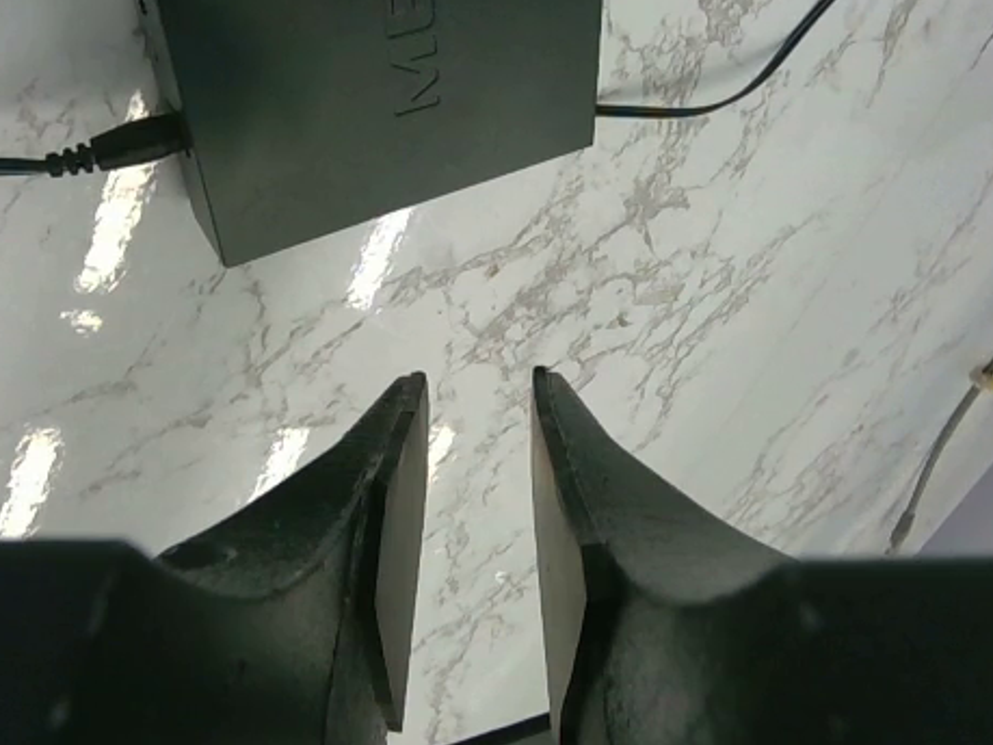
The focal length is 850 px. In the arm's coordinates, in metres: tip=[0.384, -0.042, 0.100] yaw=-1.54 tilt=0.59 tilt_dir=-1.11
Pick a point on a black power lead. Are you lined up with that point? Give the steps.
Black power lead: pixel (152, 137)
Going straight down, the gripper lands at: (331, 222)
Gap right in the image ≈ -0.031 m
Gap up in the image ≈ 0.026 m
Image right, in the arm's axes = (cos(yaw), sin(yaw)) = (cos(-1.54), sin(-1.54)) = (0.031, -1.000)
Image up, in the arm's axes = (-sin(yaw), cos(yaw)) = (1.000, 0.031)
Move = gap right · image right + gap up · image up = -0.031 · (0.031, -1.000) + 0.026 · (1.000, 0.031) = (0.025, 0.032) m
Target = tip + move = (0.384, -0.042) + (0.025, 0.032) = (0.409, -0.010) m
Distance to move = √(0.025² + 0.032²) = 0.041 m
Lined up (within 0.02 m)? 0.041 ≥ 0.02, so no
